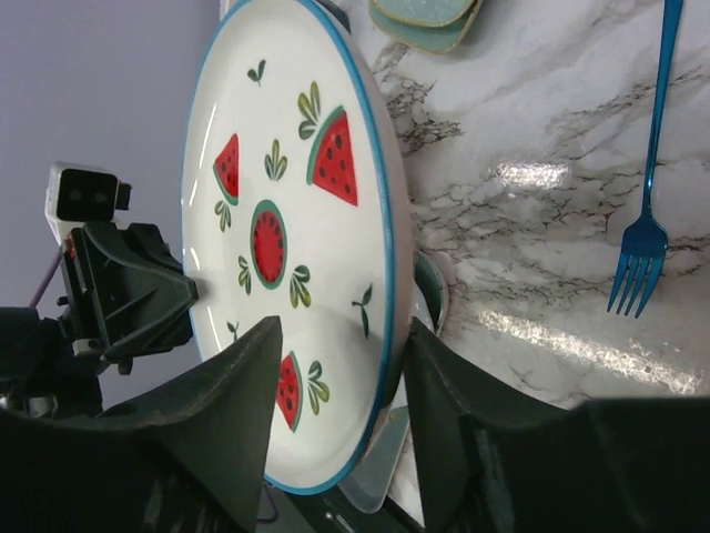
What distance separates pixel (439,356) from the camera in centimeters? 10.2 cm.
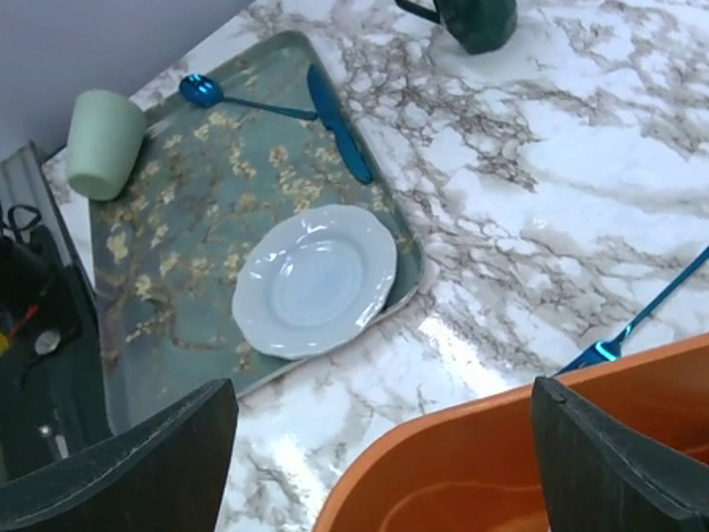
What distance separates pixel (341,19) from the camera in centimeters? 77.3 cm.
